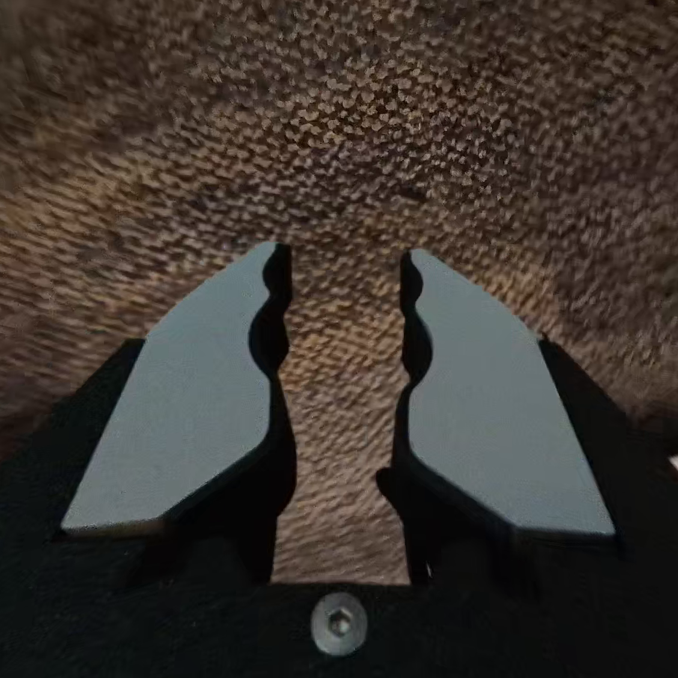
Along the camera's viewing axis, the point at [418, 490] is 7.3 cm out.
Along the camera's viewing axis, the point at [321, 131] is 25.1 cm out.
Along the camera's viewing axis, the point at [148, 61] is 23.8 cm out.
Along the camera's viewing axis, the point at [573, 448] is 7.4 cm out.
Along the camera's viewing axis, the point at [594, 488] is 6.9 cm out.
